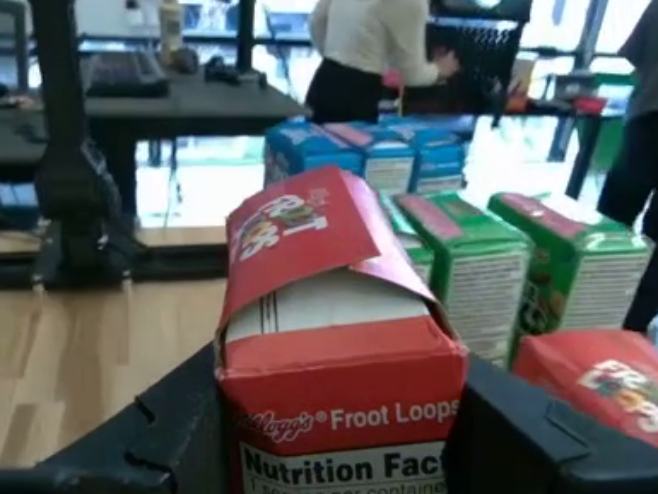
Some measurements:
The image puts the spot at pixel (457, 419) at a depth of 8.2 centimetres.
The distance from the camera to the spot at pixel (404, 188) exceeds that to the spot at pixel (563, 399) by 23.3 centimetres.
The distance of the spot at pixel (513, 23) from the spot at pixel (641, 361) is about 242.7 centimetres.
The depth of the spot at pixel (641, 361) is 17.3 centimetres.
